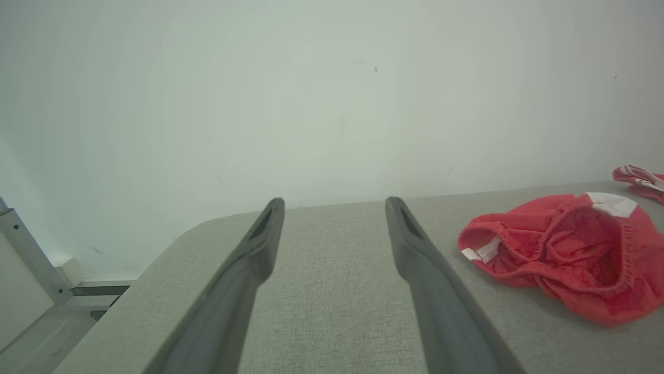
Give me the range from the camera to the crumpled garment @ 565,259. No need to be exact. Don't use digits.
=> Twenty-three centimetres
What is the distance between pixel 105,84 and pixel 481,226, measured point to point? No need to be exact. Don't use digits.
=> Seventy-nine centimetres
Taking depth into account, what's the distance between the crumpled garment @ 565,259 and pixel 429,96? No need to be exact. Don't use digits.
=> Forty-four centimetres
